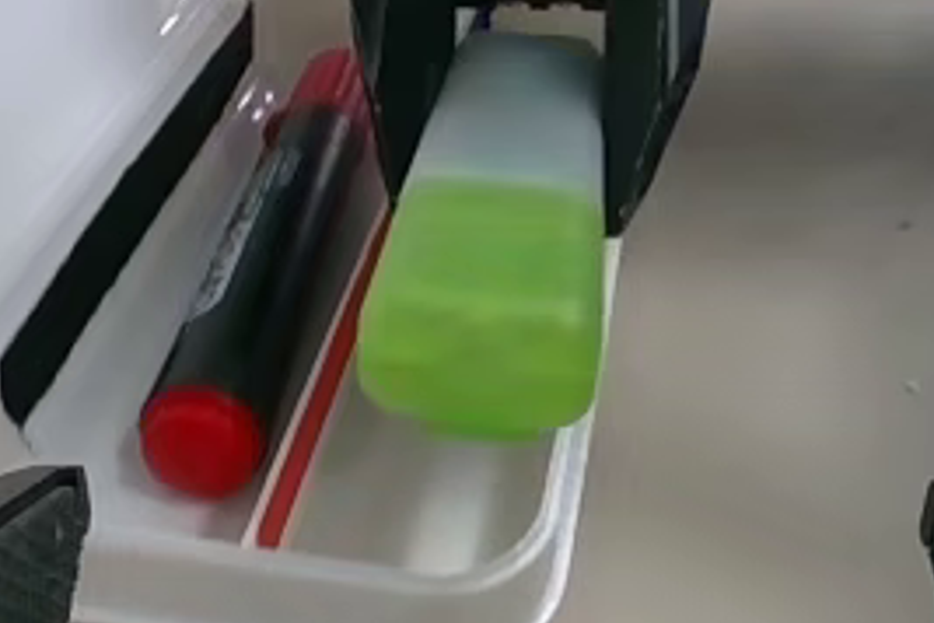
Could you tell me whether the bright red cap at x=197, y=435 would fit into a gap 4 cm wide? Return a boolean.
true
Between the green-capped highlighter at x=484, y=306 and the bright red cap at x=197, y=435, how far is it (cm)? Number only.
6.1
